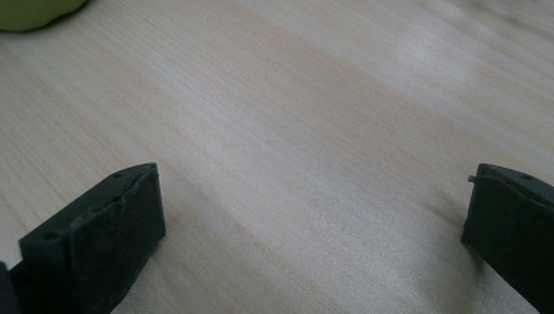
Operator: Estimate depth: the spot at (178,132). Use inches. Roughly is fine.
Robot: 4
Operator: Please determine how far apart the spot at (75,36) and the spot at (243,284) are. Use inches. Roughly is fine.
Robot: 5
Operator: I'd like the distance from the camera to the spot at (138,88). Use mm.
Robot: 123
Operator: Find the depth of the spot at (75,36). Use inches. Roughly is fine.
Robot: 5
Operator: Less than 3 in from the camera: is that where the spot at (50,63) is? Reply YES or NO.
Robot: NO
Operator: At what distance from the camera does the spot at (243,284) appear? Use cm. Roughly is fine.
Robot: 9
